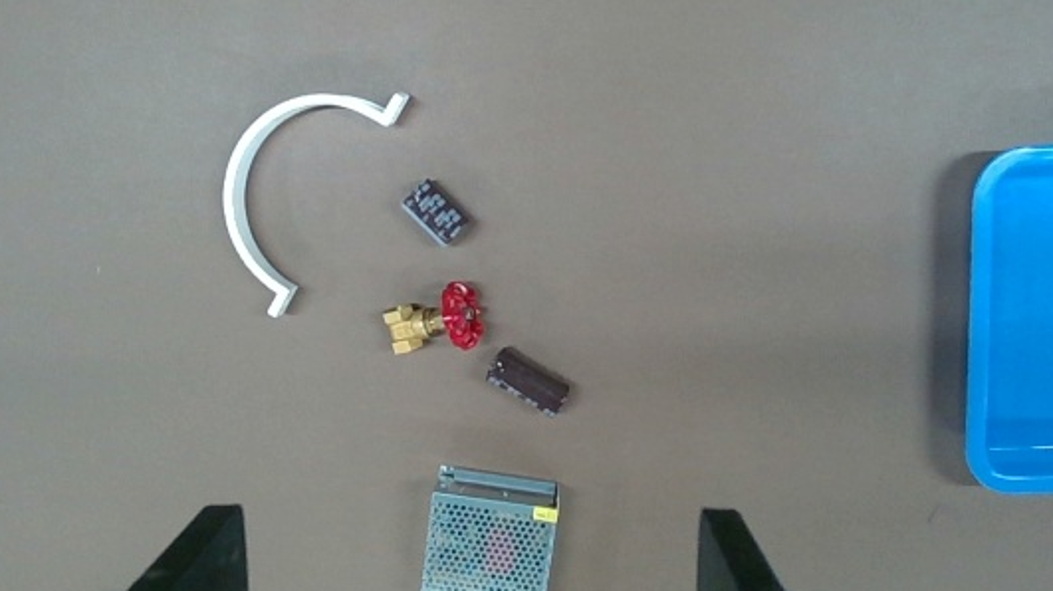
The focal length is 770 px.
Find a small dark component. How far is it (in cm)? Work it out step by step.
Position in the image: (437, 211)
Opposite edges: (412, 188), (461, 237)
Span in pixels = sqrt((461 - 412)^2 + (237 - 188)^2) = 69 px
Real span: about 5.2 cm
Distance from the camera = focal length * real span / span in pixels = 770 * 5.2 / 69 = 58.0 cm
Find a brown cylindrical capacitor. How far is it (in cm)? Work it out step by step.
Position in the image: (532, 379)
Opposite edges: (492, 360), (566, 402)
Span in pixels = sqrt((566 - 492)^2 + (402 - 360)^2) = 85 px
Real span: about 6.6 cm
Distance from the camera = focal length * real span / span in pixels = 770 * 6.6 / 85 = 59.8 cm
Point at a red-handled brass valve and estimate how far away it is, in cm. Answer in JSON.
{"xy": [437, 322], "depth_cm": 59.2}
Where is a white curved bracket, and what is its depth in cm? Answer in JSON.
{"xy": [236, 185], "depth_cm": 58.8}
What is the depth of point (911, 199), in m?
0.587
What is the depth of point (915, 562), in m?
0.625
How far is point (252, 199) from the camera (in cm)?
60.7
